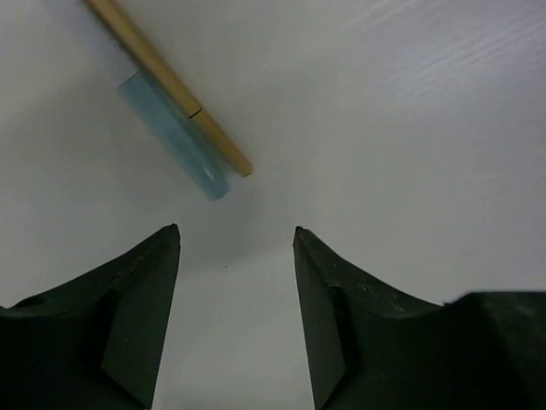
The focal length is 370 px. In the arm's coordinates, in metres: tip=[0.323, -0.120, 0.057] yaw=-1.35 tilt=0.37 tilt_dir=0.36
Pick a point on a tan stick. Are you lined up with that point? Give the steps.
Tan stick: pixel (130, 35)
Going straight down, the gripper lands at: (243, 179)
Error right in the picture: about -0.046 m
Error up in the picture: about 0.071 m
Picture right, in the arm's axes = (cos(yaw), sin(yaw)) = (cos(-1.35), sin(-1.35)) = (0.219, -0.976)
Picture up, in the arm's axes = (-sin(yaw), cos(yaw)) = (0.976, 0.219)
Move = error right * picture right + error up * picture up = -0.046 * (0.219, -0.976) + 0.071 * (0.976, 0.219) = (0.059, 0.060) m
Goal = tip + move = (0.323, -0.120) + (0.059, 0.060) = (0.382, -0.060) m
Distance to move = sqrt(0.059^2 + 0.060^2) = 0.084 m
Lined up (within 0.02 m)? 0.084 >= 0.02, so no
